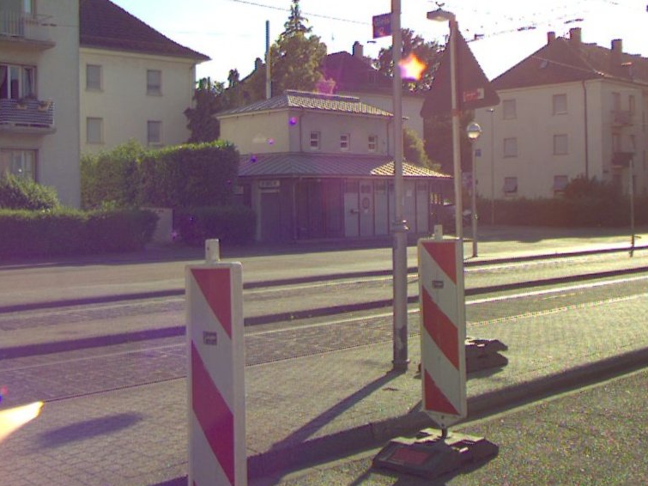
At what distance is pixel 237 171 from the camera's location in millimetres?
31653

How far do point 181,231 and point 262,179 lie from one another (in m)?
5.48

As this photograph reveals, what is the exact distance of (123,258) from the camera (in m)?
24.5

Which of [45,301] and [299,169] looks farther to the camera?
[299,169]

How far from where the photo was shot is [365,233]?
36.0 metres

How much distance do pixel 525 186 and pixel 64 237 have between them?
4853 cm

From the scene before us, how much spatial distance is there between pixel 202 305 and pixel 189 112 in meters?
38.2

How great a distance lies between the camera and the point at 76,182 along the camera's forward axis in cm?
3005

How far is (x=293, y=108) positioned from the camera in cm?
3538

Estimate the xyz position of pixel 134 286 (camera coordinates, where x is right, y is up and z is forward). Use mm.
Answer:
(-3481, -779, 15350)

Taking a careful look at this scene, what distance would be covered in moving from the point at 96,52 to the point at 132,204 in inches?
688

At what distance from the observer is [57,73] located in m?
29.3

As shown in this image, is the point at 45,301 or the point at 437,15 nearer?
the point at 45,301

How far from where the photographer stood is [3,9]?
91.1 ft

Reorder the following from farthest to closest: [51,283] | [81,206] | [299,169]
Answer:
[299,169] > [81,206] > [51,283]

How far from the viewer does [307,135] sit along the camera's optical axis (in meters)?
36.1

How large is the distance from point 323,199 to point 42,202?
1331cm

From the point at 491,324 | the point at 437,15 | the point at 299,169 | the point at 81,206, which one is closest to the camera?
the point at 491,324

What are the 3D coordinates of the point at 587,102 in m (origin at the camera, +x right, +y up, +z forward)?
(18.57, 9.77, 63.84)

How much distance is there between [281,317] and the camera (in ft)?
37.9

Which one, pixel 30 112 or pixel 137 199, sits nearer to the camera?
pixel 30 112

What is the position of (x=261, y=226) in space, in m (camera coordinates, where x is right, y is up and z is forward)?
(-2.56, 0.66, 34.15)

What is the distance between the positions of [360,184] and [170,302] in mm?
22755
